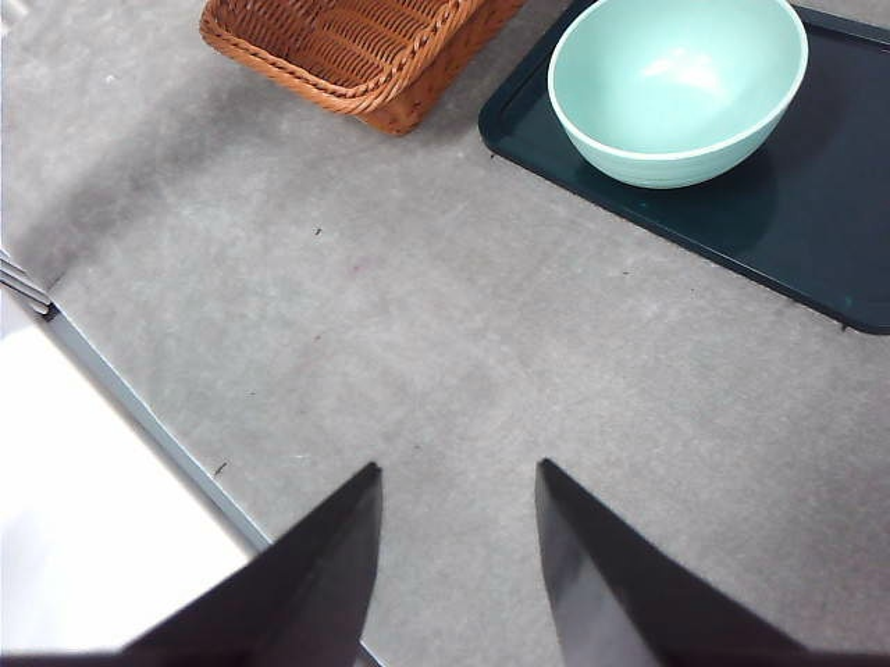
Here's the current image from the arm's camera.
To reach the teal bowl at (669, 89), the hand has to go right.
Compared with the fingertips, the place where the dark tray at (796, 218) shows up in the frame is higher.
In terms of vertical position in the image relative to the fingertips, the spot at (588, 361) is further up.
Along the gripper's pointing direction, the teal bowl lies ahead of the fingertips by 28.3 cm.
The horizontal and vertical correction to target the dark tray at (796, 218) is 16.9 cm to the right and 1.1 cm up.
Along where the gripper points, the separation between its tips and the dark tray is 20.9 cm.
